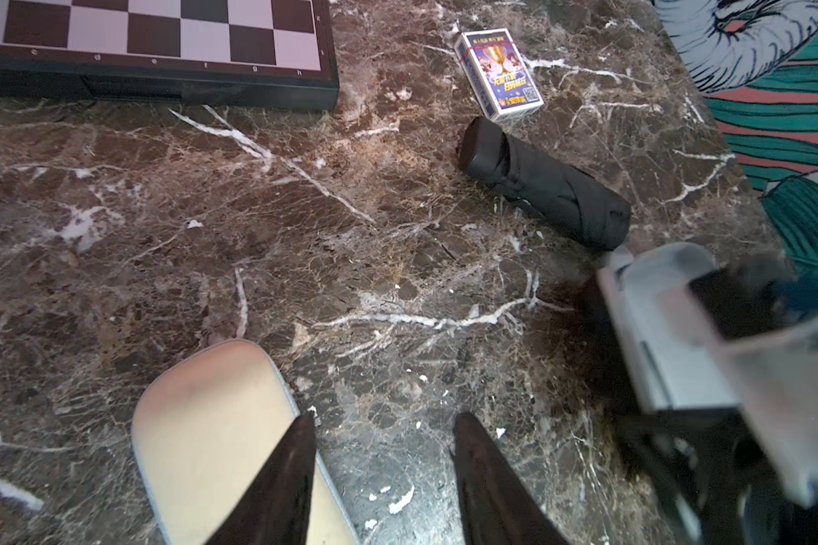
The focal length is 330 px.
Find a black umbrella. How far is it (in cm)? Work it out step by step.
Location: (546, 188)
Endpoints: (462, 136), (626, 234)
Apparent span = √((626 - 462)² + (234 - 136)²) = 191 px
Actual span ≈ 16.9 cm
Depth = focal length · actual span / apparent span = 330 · 16.9 / 191 = 29.2 cm
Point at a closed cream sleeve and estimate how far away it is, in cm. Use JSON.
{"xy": [211, 414], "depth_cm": 16.6}
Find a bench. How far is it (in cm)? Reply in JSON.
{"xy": [170, 234], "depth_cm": 22.6}
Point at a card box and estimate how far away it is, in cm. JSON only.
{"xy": [499, 72], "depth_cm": 33.6}
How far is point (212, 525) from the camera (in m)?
0.154
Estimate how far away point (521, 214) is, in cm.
31.7
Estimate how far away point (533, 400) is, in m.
0.265
